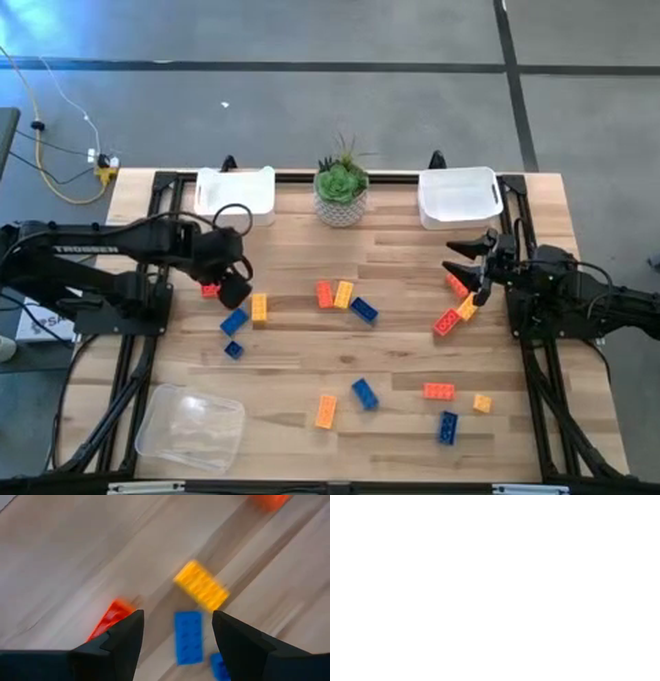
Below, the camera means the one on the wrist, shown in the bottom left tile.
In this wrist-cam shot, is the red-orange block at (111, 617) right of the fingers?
No.
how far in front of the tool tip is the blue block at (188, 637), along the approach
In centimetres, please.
Approximately 8.3 centimetres.
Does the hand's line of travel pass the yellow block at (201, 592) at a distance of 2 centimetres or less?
No.
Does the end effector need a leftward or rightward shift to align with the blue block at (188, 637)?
Right.
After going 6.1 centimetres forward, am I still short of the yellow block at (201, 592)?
Yes.
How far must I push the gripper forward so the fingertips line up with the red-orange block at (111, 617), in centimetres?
Approximately 7.8 centimetres.
